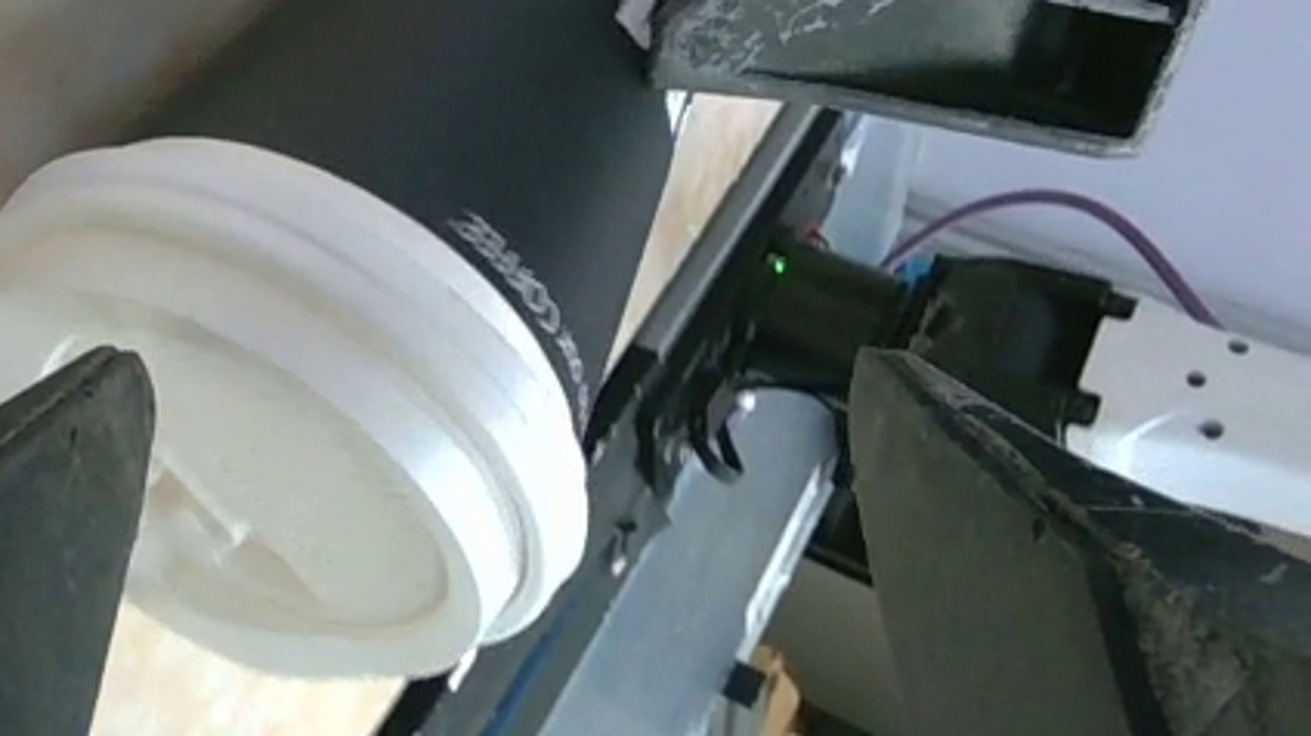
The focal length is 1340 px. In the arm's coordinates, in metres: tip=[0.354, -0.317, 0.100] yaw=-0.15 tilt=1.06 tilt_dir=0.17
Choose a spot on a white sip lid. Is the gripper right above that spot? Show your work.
White sip lid: pixel (360, 542)
Going straight down, the gripper lands at: (456, 362)
Error right in the picture ≈ -0.011 m
Error up in the picture ≈ -0.024 m
Picture right, in the arm's axes = (cos(yaw), sin(yaw)) = (cos(-0.15), sin(-0.15)) = (0.989, -0.149)
Picture up, in the arm's axes = (-sin(yaw), cos(yaw)) = (0.149, 0.989)
Move = error right × picture right + error up × picture up = -0.011 × (0.989, -0.149) + (-0.024) × (0.149, 0.989) = (-0.014, -0.022) m
Target = tip + move = (0.354, -0.317) + (-0.014, -0.022) = (0.340, -0.339) m
Distance to move = √((-0.014)² + (-0.022)²) = 0.026 m
Lined up (within 0.02 m)? 0.026 ≥ 0.02, so no
